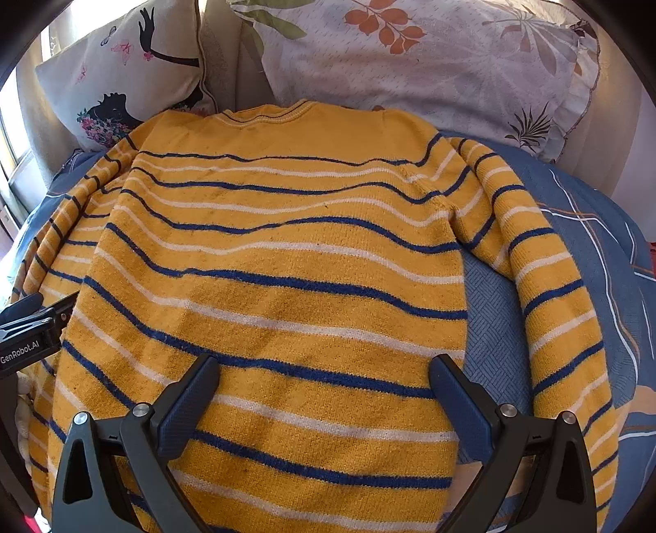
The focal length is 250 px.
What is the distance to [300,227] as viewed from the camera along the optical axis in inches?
5.43

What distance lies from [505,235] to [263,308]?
0.15 m

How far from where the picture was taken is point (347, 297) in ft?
0.38

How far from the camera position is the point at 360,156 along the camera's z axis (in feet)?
0.62

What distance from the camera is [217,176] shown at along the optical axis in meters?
0.18

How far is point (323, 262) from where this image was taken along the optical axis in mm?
125

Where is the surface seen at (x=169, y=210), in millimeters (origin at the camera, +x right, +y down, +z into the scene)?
(-121, -56, 166)

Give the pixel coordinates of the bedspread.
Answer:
(595,230)

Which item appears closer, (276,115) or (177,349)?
(177,349)

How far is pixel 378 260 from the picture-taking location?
12.5 cm

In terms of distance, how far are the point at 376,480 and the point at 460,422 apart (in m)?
0.04

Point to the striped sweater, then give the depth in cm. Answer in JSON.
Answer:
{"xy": [267, 287], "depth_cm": 11.9}

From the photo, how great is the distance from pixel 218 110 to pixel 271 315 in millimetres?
399

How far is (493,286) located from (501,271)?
14 millimetres

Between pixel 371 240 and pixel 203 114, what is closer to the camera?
pixel 371 240

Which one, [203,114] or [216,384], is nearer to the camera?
[216,384]

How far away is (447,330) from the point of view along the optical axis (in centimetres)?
11.0

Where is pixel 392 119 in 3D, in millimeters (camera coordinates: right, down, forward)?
(71, -167, 215)

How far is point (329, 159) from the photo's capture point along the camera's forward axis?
0.618 feet
